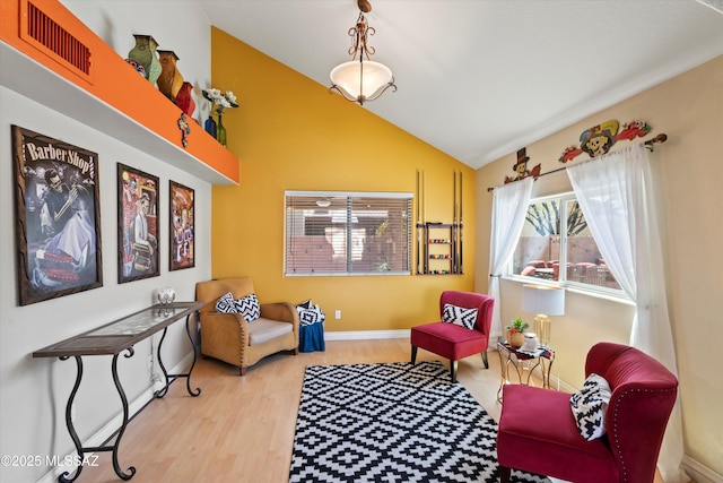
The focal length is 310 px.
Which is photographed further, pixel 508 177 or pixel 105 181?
pixel 508 177

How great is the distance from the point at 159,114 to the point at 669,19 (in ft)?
10.8

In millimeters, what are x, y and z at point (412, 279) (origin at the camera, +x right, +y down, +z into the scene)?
(756, 565, 4605)

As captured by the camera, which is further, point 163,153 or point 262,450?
point 163,153

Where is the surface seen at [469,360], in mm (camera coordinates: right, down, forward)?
(1295, 1424, 3760)

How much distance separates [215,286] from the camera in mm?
3781

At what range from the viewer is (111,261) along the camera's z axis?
2309 mm

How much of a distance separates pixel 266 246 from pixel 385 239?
1690 mm

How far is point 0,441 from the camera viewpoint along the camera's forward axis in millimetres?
1500

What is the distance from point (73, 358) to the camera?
198cm

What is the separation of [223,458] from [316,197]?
3127 mm

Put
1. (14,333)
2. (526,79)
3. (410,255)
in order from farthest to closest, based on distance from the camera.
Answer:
(410,255) → (526,79) → (14,333)

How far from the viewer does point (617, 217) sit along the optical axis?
2375 mm

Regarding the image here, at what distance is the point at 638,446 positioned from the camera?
56.2 inches

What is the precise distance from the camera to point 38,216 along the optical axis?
1.71 m

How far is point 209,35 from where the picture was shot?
4.13 metres

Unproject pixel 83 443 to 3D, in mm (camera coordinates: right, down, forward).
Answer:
(-1795, 1304, 2020)

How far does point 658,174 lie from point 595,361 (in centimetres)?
133

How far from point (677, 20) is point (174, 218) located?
4.10 metres

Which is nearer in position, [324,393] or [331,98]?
[324,393]

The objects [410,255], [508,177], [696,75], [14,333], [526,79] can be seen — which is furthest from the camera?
[410,255]

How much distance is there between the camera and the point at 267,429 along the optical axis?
2.38 meters

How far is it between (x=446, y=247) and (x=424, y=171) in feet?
3.84
